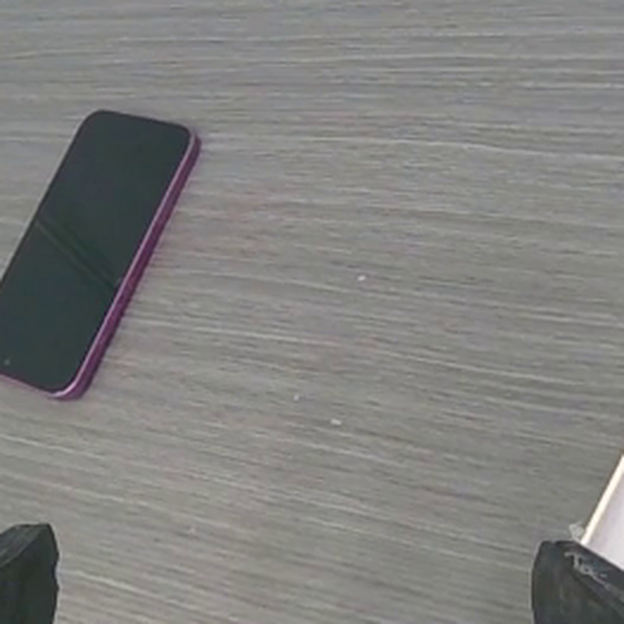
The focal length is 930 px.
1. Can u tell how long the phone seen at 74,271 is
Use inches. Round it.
About 6 inches, I think.
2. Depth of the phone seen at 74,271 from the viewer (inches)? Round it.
Somewhere near 17 inches.
